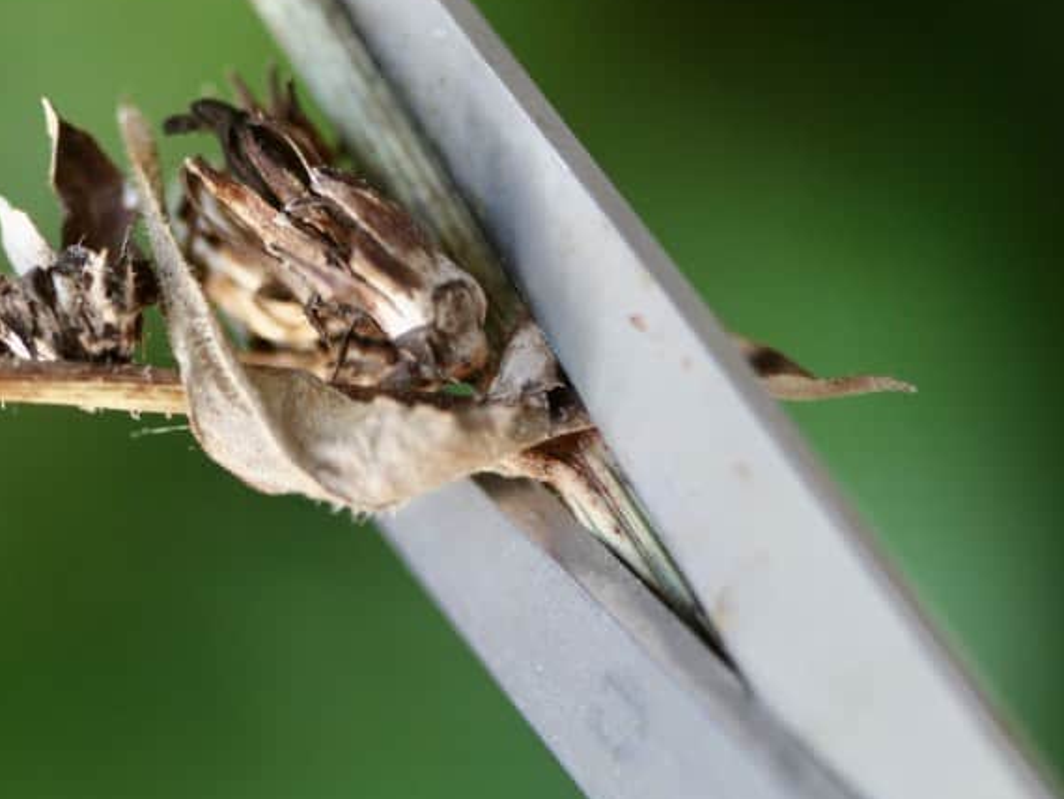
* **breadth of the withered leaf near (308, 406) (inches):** 0.2
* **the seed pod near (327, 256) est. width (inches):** 0.3
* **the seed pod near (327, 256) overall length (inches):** 0.7
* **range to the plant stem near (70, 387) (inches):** 4.3
